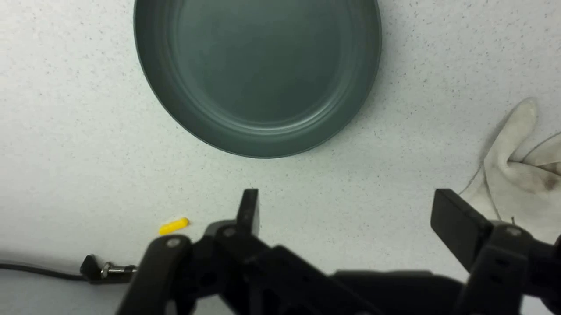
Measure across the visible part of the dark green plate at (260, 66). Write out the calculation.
Physical size ≈ 25.0 cm
Edge pixels: (147, 78), (374, 78)
Size in pixels = 374 − 147 = 227 px
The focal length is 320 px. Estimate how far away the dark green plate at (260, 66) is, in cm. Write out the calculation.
Depth = focal length × physical size ÷ size in pixels = 320 × 25.0 ÷ 227 = 35.2 cm
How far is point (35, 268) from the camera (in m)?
0.602
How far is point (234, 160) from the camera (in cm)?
44.2
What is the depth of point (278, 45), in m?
0.355
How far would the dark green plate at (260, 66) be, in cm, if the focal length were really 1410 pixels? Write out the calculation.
Depth = focal length × physical size ÷ size in pixels = 1410 × 25.0 ÷ 227 = 155.3 cm
